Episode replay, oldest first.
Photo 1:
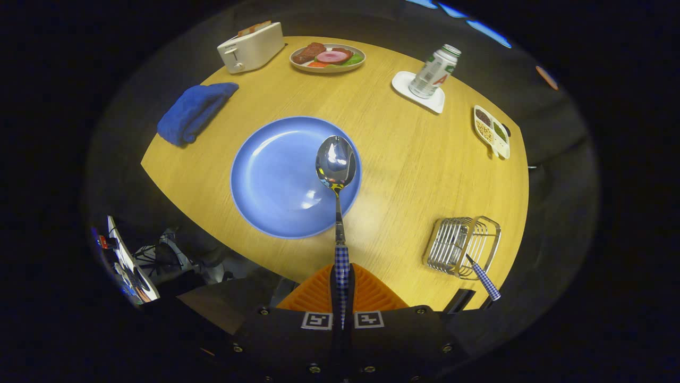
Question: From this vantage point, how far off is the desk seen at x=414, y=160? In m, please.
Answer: 0.297 meters

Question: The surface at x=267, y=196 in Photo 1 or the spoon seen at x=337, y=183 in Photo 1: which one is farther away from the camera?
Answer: the surface at x=267, y=196 in Photo 1

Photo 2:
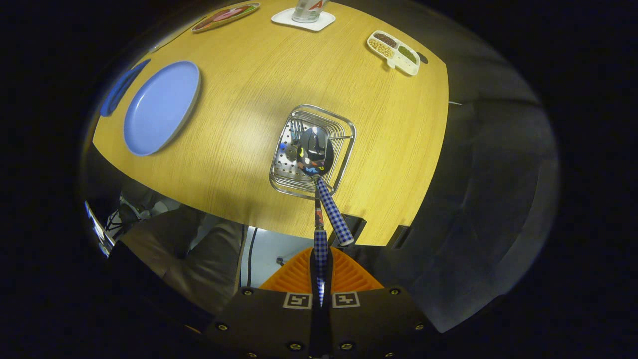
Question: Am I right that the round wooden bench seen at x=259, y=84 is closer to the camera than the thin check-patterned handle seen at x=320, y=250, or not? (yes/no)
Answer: no

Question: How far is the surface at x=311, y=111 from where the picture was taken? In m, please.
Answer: 0.248 meters

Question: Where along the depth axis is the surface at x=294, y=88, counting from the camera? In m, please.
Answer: 0.227 meters

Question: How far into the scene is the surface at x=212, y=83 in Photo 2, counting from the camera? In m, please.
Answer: 0.179 meters

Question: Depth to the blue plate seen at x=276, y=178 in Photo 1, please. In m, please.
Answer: 0.264 meters

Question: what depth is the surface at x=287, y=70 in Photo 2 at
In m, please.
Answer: 0.212 meters

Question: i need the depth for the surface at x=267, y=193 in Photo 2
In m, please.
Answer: 0.260 meters

